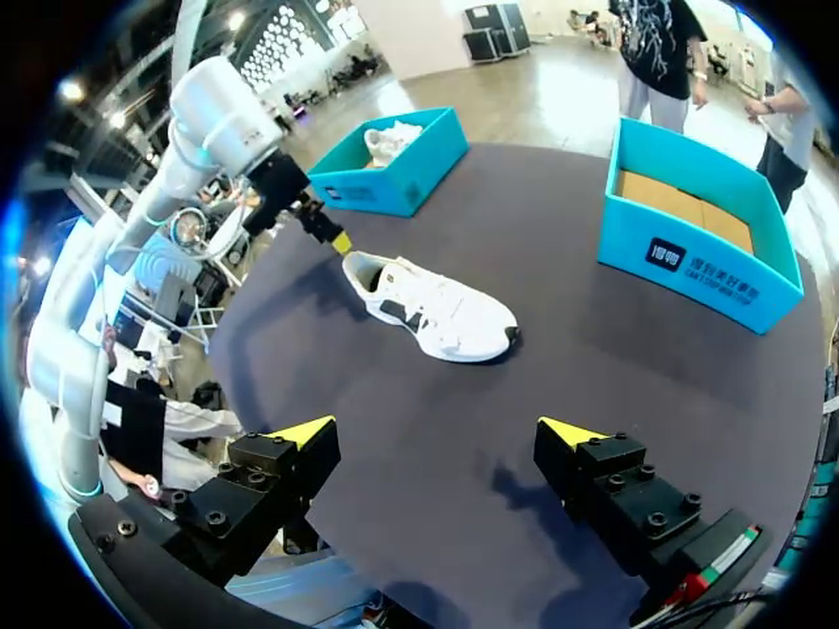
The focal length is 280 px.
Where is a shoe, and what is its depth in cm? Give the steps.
Position in the image: (439, 308)
Opposite edges: (414, 336), (440, 275)
Size in the image = sqrt((440 - 414)**2 + (336 - 275)**2) = 66 px
Physical size ~ 9.8 cm
Distance = focal length * physical size / size in the image = 280 * 9.8 / 66 = 41.6 cm
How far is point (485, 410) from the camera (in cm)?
36.4
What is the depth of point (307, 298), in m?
0.610
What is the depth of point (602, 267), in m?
0.388
